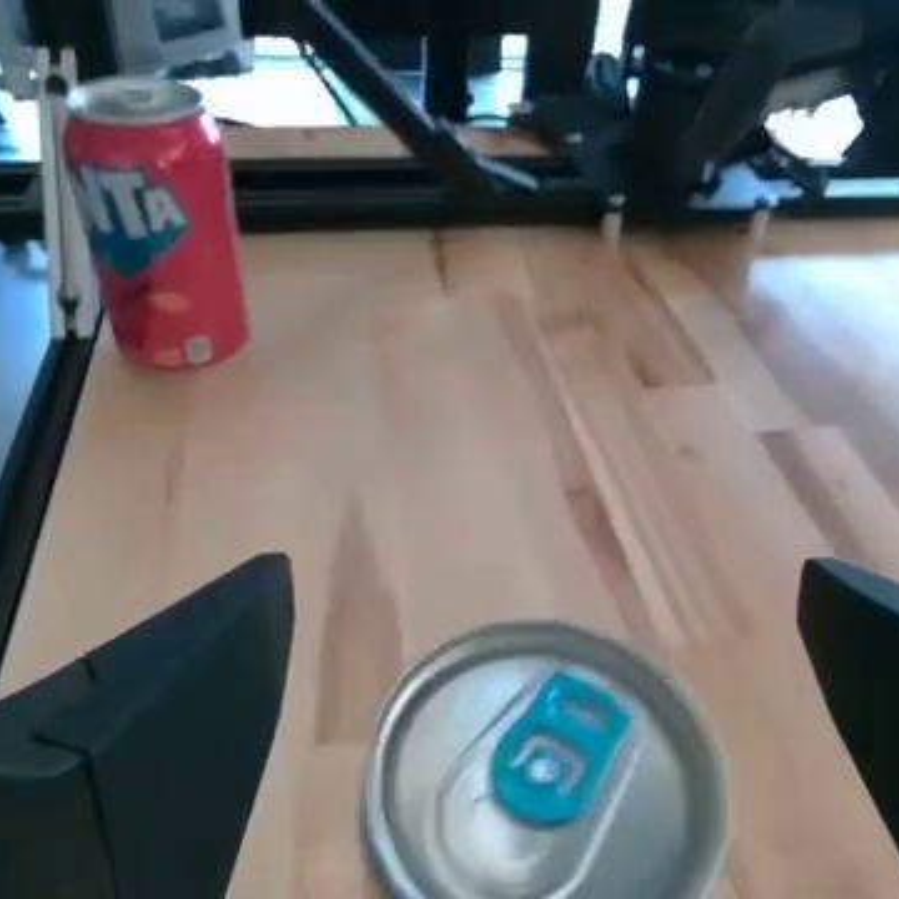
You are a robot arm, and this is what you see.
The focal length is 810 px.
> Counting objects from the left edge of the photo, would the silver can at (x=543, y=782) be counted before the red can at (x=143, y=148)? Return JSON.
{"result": "no"}
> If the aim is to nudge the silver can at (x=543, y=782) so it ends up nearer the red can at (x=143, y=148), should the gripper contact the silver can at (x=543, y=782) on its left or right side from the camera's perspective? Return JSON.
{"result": "right"}
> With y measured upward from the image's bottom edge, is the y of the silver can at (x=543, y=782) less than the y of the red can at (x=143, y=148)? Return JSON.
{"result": "yes"}
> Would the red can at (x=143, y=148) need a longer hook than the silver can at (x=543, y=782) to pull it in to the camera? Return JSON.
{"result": "yes"}
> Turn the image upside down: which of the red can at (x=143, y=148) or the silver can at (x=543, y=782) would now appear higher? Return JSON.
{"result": "the silver can"}
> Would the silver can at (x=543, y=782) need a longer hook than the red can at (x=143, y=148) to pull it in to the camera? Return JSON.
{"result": "no"}
